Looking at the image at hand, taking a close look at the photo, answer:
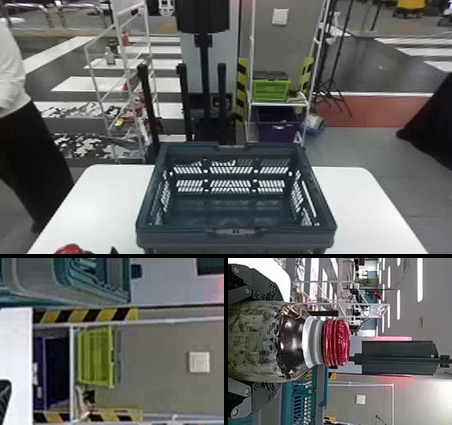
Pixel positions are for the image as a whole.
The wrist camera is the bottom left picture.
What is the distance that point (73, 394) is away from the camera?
2073mm

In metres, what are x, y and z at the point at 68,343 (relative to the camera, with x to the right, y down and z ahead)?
(-0.256, 0.004, 2.258)

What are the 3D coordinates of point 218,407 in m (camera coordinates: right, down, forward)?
(0.656, 0.406, 2.224)

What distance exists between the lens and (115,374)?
213.7 centimetres

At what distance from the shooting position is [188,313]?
226.7 centimetres

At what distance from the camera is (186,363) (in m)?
2.263

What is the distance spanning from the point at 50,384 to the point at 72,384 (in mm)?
119

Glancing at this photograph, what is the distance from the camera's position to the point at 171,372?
2.286 meters

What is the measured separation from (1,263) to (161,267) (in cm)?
213.9

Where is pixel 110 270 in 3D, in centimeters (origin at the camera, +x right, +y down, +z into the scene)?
(-0.2, -12.0, 59.9)

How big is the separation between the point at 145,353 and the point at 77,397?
521 millimetres

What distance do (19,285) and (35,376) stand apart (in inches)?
62.99

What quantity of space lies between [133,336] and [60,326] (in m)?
0.471

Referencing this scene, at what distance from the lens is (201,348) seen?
2.239 metres

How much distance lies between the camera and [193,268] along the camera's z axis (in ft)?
7.618

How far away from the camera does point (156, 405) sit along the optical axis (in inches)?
91.10

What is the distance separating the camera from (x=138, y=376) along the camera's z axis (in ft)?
7.679
